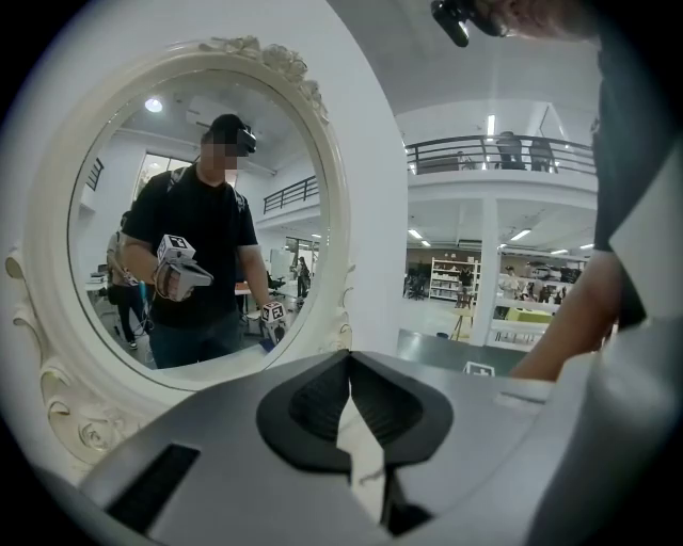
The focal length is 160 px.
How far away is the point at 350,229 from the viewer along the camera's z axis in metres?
0.403

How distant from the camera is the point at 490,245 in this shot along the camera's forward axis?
2071 mm

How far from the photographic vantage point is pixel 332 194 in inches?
14.50

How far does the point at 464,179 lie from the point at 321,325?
301.3 cm

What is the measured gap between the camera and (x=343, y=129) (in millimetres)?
366

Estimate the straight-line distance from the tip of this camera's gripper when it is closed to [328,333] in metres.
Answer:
0.298

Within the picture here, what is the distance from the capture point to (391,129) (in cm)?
73.5

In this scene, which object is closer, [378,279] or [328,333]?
[328,333]

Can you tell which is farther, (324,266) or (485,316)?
(485,316)

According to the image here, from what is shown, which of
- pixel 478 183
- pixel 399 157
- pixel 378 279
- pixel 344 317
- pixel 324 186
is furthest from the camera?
pixel 478 183

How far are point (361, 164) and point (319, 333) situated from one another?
1.686ft

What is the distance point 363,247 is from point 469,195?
2783 millimetres

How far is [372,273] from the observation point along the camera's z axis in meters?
0.574

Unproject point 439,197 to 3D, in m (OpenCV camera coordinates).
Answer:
(1.638, -1.280, 2.375)

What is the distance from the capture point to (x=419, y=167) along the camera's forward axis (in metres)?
2.603

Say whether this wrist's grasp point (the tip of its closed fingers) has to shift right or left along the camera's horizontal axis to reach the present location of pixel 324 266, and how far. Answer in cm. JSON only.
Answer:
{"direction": "left", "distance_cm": 5.3}

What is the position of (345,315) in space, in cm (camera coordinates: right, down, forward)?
(0.5, 11.8, 43.3)

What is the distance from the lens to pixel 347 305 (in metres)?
0.441

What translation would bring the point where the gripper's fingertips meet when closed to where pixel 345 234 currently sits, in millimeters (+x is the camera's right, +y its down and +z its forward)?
(-3, -148, 279)

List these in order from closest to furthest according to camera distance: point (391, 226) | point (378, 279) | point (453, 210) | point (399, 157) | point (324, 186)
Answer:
1. point (324, 186)
2. point (378, 279)
3. point (391, 226)
4. point (399, 157)
5. point (453, 210)

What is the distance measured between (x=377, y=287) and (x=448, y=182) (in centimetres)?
271.1

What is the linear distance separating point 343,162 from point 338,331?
440 millimetres

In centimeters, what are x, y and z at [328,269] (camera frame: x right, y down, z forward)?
(-3.7, -0.8, 38.8)

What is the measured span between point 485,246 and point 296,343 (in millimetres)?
3075

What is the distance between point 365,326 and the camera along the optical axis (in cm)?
55.5

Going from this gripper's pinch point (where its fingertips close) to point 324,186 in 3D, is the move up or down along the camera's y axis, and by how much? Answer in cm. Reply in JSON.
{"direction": "up", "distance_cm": 26.8}

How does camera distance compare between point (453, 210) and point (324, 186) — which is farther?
point (453, 210)
